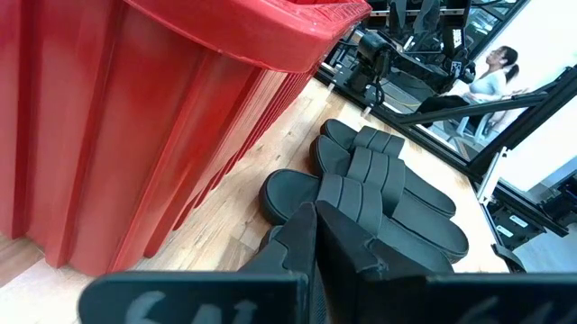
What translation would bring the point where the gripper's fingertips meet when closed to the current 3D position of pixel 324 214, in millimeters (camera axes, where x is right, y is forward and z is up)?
(0, -17, 3)

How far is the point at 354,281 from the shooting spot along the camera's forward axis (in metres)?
0.063

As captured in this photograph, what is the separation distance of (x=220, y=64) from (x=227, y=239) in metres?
0.194

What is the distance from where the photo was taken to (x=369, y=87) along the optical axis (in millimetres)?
756

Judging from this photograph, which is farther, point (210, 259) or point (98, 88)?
point (210, 259)

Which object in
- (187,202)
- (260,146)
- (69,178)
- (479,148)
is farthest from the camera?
(479,148)

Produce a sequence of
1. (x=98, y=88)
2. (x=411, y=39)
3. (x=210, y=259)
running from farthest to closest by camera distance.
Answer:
(x=411, y=39) → (x=210, y=259) → (x=98, y=88)

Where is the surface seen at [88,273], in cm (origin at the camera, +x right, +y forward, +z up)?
(-12.8, 18.3, -6.8)

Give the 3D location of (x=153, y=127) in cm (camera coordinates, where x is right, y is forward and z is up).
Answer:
(-5.4, 11.4, 1.5)

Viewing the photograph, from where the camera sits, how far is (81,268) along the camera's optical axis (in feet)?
0.595

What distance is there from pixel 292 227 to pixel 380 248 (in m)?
0.024

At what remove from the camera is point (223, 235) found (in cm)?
26.6

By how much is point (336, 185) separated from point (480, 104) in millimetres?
554

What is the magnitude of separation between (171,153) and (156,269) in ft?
0.433

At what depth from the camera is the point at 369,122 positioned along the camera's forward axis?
2.266ft

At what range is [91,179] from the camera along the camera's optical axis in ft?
0.448

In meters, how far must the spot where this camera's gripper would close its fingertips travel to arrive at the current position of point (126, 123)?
0.083

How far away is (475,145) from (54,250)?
2.956ft

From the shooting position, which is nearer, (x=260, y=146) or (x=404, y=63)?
(x=260, y=146)

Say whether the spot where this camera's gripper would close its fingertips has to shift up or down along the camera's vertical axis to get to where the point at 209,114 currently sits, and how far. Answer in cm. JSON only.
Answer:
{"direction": "up", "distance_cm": 4.0}

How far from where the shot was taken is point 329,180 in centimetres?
33.5

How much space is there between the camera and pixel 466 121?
789 millimetres

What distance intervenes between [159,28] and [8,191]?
13.9 cm

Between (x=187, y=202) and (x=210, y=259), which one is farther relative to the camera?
(x=210, y=259)

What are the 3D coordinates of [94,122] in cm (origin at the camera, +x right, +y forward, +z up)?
(-8.0, 11.7, 1.7)

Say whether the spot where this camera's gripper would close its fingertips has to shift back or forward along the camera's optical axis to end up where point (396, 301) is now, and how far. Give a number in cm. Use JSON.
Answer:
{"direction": "back", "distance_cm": 6.4}

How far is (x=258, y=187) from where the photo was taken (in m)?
0.336
